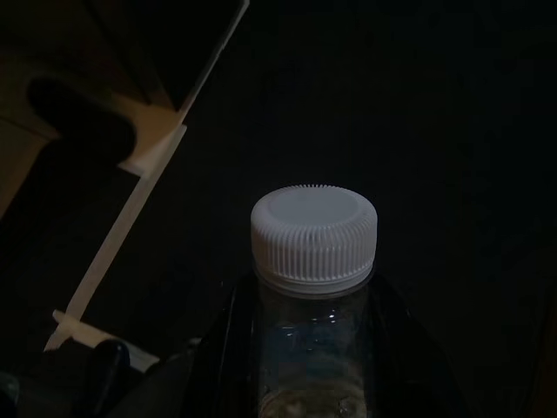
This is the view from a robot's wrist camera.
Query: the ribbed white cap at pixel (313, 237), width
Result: 2.7 centimetres
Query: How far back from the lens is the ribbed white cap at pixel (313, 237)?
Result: 6.7 centimetres
